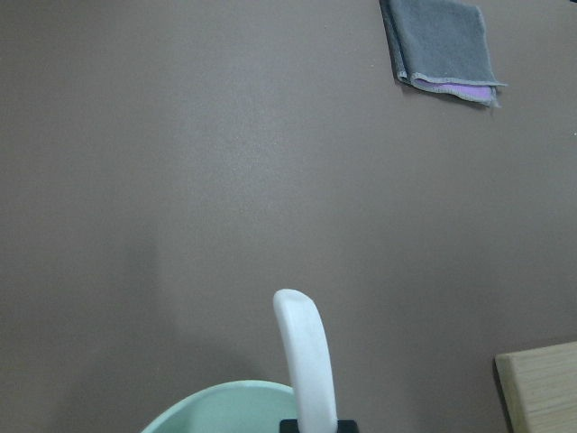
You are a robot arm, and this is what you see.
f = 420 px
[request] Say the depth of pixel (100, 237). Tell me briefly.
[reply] Around 25.6 cm.
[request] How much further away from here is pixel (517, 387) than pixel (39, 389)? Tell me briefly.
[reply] Roughly 9.7 cm farther from the camera.
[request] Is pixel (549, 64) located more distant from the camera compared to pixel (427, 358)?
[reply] yes
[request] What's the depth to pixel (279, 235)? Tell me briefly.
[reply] I'd estimate 30.0 cm.
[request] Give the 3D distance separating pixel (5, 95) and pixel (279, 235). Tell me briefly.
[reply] Roughly 19.9 cm.
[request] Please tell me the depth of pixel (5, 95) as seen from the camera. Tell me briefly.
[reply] About 26.6 cm.
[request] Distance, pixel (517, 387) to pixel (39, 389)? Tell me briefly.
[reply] 32.2 cm or so.
